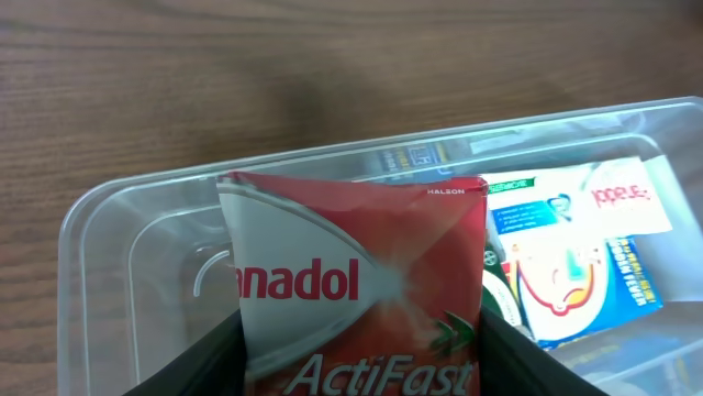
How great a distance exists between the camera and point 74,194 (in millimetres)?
211

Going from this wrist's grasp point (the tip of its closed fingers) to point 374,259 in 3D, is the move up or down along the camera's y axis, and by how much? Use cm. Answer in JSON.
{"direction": "up", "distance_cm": 2.1}

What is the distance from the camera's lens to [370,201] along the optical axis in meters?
0.08

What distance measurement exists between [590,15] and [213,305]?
1.389 feet

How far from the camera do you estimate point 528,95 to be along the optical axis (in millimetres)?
304

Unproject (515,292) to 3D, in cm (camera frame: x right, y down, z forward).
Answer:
(8.7, 5.0, 19.2)

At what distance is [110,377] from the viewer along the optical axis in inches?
7.43

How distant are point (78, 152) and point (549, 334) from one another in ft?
0.99

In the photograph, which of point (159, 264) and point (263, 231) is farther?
point (159, 264)

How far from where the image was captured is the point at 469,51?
12.02 inches

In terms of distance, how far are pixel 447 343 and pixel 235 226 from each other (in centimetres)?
5.1

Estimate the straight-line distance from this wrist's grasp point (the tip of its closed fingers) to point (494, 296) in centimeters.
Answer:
11.8

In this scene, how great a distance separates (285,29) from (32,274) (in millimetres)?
227

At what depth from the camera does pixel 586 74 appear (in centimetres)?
32.5

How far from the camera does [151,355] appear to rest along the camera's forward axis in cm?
19.5

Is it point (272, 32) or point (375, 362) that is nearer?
point (375, 362)

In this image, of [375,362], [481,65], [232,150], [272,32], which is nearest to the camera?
[375,362]

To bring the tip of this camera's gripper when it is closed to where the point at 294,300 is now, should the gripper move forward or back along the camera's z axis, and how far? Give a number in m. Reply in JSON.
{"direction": "back", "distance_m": 0.021}

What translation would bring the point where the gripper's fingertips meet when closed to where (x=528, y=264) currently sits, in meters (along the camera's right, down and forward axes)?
(0.096, 0.002, 0.099)

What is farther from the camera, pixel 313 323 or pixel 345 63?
pixel 345 63

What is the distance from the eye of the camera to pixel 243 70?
25.7cm

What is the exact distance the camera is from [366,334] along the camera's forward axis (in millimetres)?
74

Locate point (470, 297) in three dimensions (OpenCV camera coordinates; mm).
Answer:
(25, 21, 77)

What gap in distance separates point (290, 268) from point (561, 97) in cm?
32.4

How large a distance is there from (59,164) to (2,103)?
0.05 meters

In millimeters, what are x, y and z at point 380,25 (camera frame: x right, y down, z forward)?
(21, -143, 294)

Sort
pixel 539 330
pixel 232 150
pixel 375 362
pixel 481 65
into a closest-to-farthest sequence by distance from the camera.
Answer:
pixel 375 362
pixel 539 330
pixel 232 150
pixel 481 65
